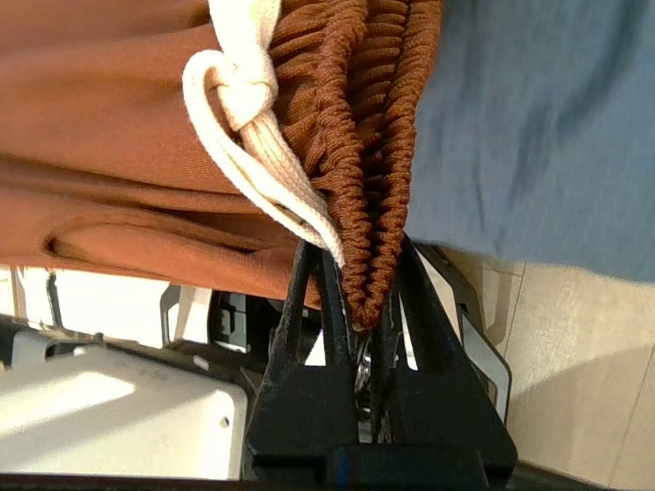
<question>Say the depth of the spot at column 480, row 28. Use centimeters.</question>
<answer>Looks like 17.6 centimeters.</answer>
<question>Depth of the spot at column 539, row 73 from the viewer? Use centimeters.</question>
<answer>I'd say 17.1 centimeters.</answer>
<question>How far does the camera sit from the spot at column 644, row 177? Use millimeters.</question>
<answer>I'd say 166 millimeters.</answer>
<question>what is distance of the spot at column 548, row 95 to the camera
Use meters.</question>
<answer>0.172 meters or so.</answer>
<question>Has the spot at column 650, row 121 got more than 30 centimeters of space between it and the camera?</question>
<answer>No.</answer>
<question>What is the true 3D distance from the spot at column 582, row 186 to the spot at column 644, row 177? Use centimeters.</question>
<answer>Estimated: 2.0 centimeters.</answer>
